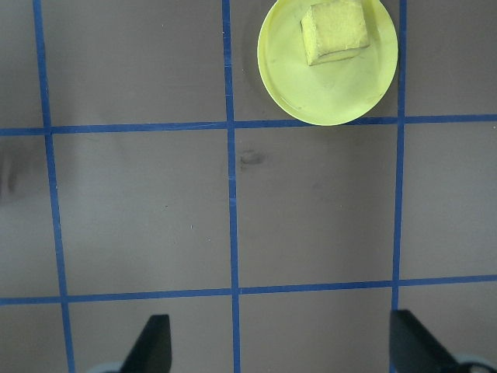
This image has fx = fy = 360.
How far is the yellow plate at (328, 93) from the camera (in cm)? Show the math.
True span ≈ 18.3 cm
Edge pixels: (258, 62), (396, 62)
Span in pixels = 396 - 258 = 138 px
Distance = focal length · true span / span in pixels = 360 · 18.3 / 138 = 47.7 cm
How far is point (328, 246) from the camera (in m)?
0.53
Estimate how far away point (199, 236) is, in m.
0.51
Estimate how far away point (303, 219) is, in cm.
51.8
